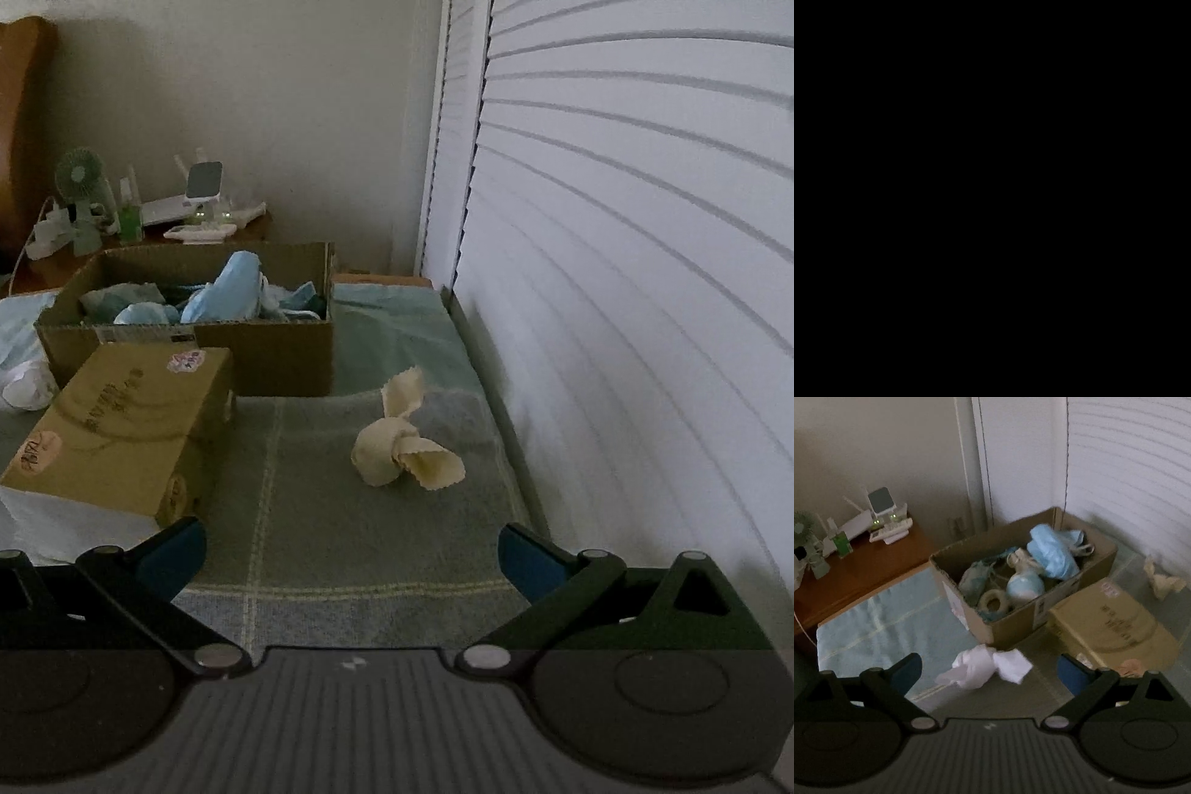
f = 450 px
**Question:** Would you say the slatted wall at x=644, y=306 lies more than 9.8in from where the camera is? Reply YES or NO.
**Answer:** NO.

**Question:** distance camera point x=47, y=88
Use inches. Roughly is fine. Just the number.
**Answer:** 25

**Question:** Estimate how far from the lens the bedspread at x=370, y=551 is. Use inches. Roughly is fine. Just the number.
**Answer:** 9

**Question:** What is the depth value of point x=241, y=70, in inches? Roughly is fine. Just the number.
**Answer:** 29

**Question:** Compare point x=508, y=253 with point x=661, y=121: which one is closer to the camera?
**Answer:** point x=661, y=121

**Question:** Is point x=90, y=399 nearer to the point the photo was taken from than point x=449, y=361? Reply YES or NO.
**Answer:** YES.

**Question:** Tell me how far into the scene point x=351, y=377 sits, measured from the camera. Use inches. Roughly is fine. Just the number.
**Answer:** 14

